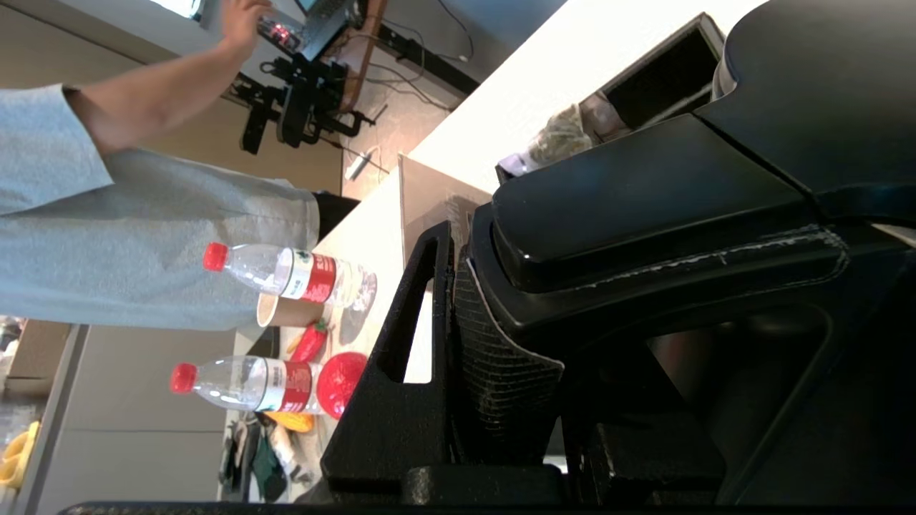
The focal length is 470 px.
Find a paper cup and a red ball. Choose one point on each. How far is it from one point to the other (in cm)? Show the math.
Paper cup: pixel (281, 312), depth ≈ 67.5 cm
Red ball: pixel (338, 378), depth ≈ 52.8 cm
Difference across the image ≈ 13.5 cm
Depth difference = 67.5 - 52.8 = 14.7 cm
Straight-line distance = sqrt(difference across the image^2 + depth difference^2) = sqrt(13.5^2 + 14.7^2) = 20.0 cm
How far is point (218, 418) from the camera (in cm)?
182.1
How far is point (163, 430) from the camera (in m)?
1.72
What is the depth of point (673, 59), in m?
0.27
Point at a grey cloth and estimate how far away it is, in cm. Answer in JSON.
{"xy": [112, 220], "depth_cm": 75.1}
